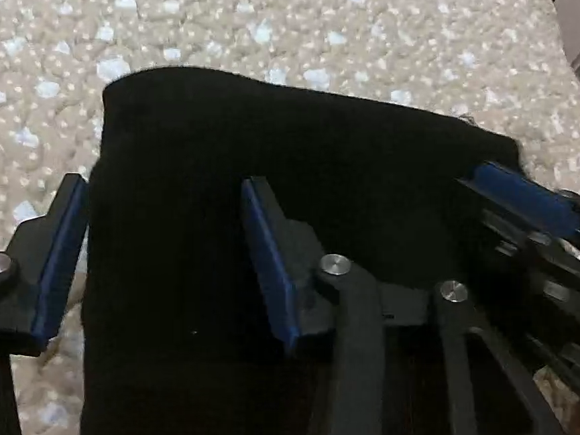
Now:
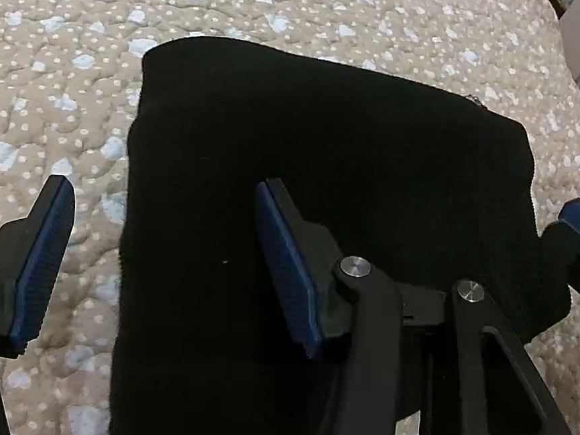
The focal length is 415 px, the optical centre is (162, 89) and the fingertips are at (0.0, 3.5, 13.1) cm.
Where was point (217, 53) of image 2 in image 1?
[189, 83]
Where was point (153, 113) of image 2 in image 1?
[127, 144]
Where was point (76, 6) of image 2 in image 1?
[39, 25]
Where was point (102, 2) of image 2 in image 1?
[68, 19]
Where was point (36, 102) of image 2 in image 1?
out of view
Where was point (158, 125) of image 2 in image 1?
[131, 155]
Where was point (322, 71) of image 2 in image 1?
[304, 97]
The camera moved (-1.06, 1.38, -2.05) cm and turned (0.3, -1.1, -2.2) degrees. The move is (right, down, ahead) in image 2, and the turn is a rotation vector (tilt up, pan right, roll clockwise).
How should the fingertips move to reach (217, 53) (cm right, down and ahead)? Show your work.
In image 1: (189, 83)
Lens distortion: small
Corrected for the turn = (189, 83) rotated by (-0.3, 1.1, 2.2) degrees = (197, 86)
Shift in y = 86 - 53 = 33 px
Pixels from centre = 86 - 89 = -3 px
Depth = (focal length × move down - pixels from centre × move ahead) / shift = (415 × 1.38 - (-3) × (-2.05)) / 33 = (572.7 - 6.15) / 33 = 566.55 / 33 = 17.2 cm
Right of the camera = (x - centre x) × depth / focal length = (217 - 162) × 17.2 / 415 = 2.3 cm
Down from the camera = (y - centre y) × depth / focal length = (53 - 89) × 17.2 / 415 = -1.5 cm
From the fingertips = (right, down, depth) - fingertips = (2.3, -1.5, 17.2) - (0.0, 3.5, 13.1) = (2.3, -5.0, 4.1) cm
Between the fingers? no
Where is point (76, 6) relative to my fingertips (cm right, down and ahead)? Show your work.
In image 1: (39, 25)
Lens distortion: small
Corrected for the turn = (39, 25) rotated by (-0.3, 1.1, 2.2) degrees = (50, 23)
Shift in x = 50 - 76 = -26 px
Pixels from centre = 50 - 162 = -112 px
Depth = (focal length × move right - pixels from centre × move ahead) / shift = (415 × (-1.06) - (-112) × (-2.05)) / (-26) = (-439.9 - 229.6) / (-26) = -669.5 / (-26) = 25.8 cm
Right of the camera ≈ -5.5 cm
Down from the camera ≈ -5.4 cm
From the fingertips = (right, down, depth) - fingertips = (-5.5, -5.4, 25.8) - (0.0, 3.5, 13.1) = (-5.5, -8.9, 12.7) cm
Between the fingers? no
